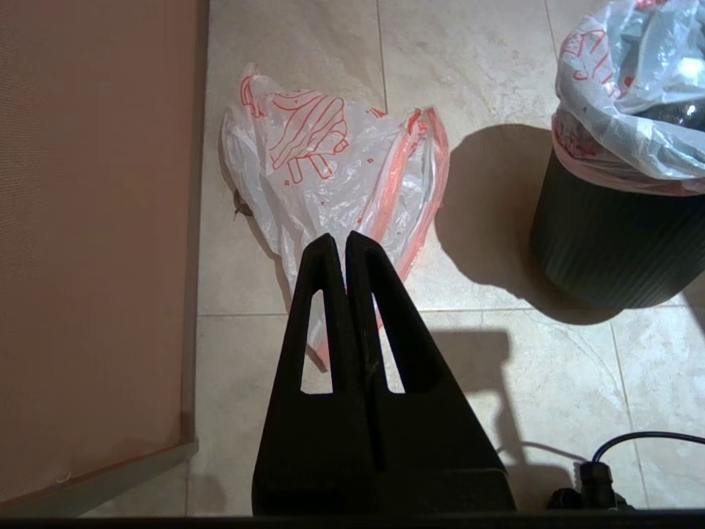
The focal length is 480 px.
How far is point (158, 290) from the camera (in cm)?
54.7
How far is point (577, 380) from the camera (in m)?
0.684
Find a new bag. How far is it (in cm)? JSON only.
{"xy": [335, 155], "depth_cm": 64.3}
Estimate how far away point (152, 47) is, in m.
0.555
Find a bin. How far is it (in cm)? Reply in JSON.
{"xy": [620, 243], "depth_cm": 51.9}
